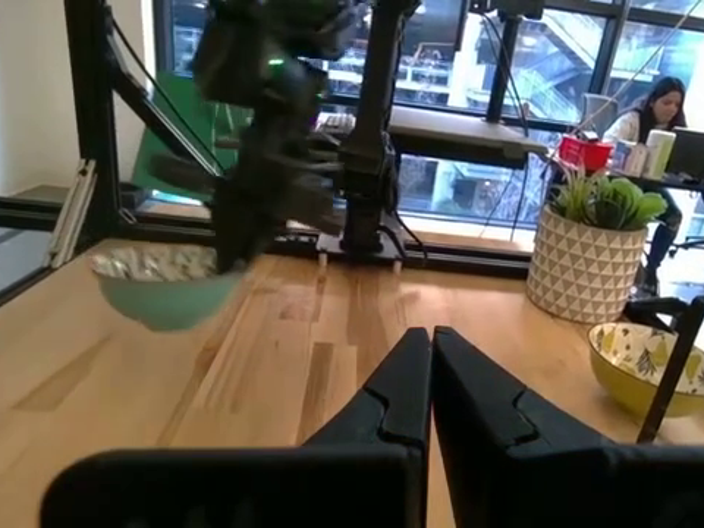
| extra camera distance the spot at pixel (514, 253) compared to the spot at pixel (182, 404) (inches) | 14.7 |
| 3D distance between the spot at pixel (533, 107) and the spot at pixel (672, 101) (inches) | 34.3 |
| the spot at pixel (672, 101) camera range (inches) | 109.7 |
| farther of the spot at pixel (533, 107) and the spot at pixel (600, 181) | spot at pixel (533, 107) |
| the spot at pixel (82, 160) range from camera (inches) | 25.2 |
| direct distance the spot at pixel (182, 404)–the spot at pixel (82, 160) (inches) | 16.1 |
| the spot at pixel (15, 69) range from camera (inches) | 114.7 |
